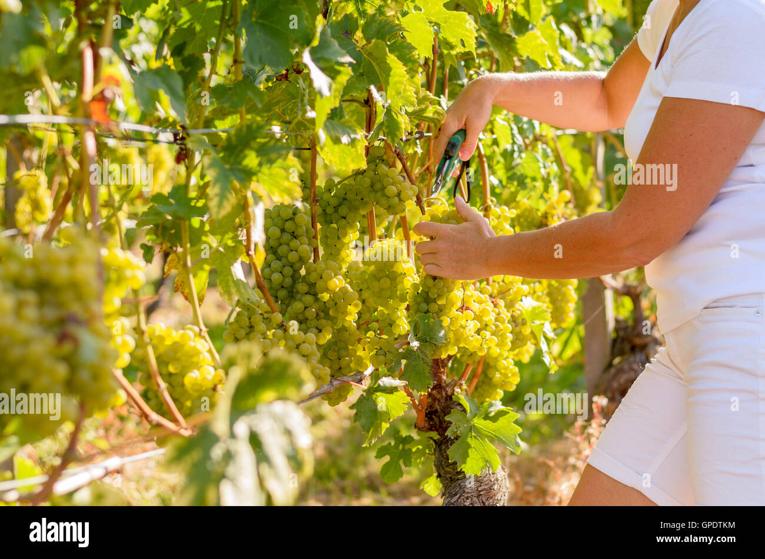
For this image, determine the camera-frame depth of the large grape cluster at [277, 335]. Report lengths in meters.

1.35m.

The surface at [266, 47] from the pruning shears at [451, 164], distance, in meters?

0.46m.

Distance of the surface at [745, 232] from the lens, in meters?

1.34m.

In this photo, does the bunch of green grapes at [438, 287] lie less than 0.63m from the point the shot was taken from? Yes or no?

No.

